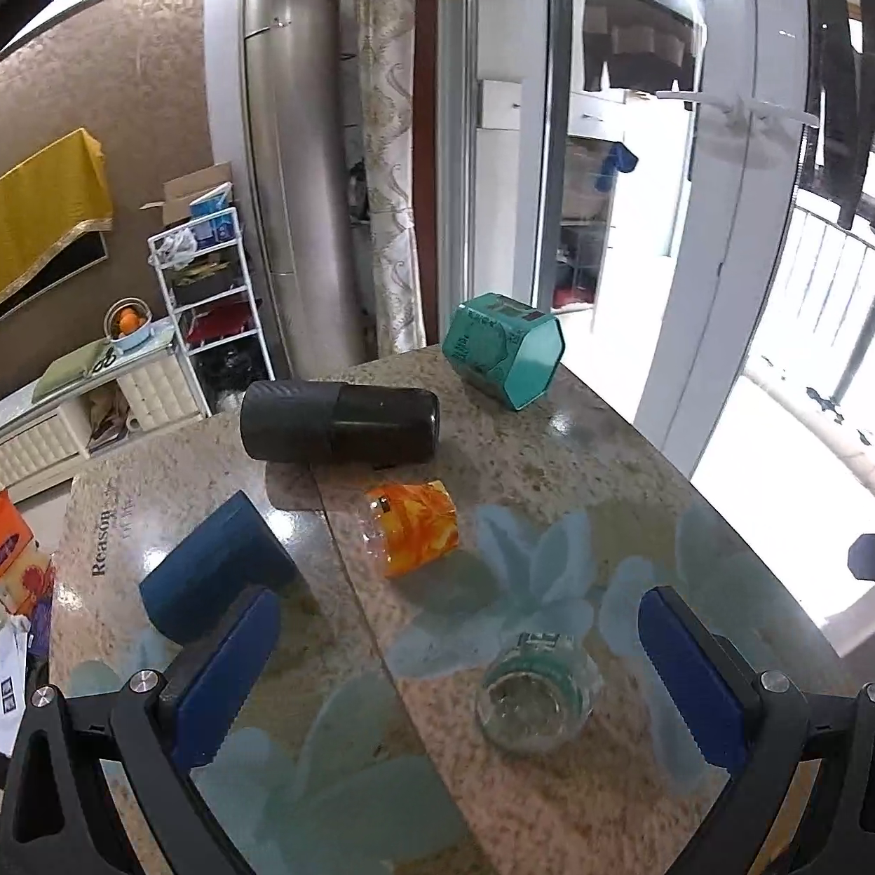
1. Which is closer: the tabletop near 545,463, the black cylinder?
Options: the black cylinder | the tabletop
the black cylinder
2. Nearer to camera: the teal hexagonal tin, or the orange cup near 416,528?
Options: the orange cup | the teal hexagonal tin
the orange cup
3. Find the depth of the blue cup near 216,565.
Options: 13.8 centimeters | 24.7 centimeters | 44.2 centimeters
24.7 centimeters
4. Measured side to side, is the teal hexagonal tin larger than 8 centimeters?
Options: No | Yes
Yes
5. how far is the blue cup near 216,565 from the black cylinder near 342,425 in real life
Options: 15.4 centimeters | 31.2 centimeters
15.4 centimeters
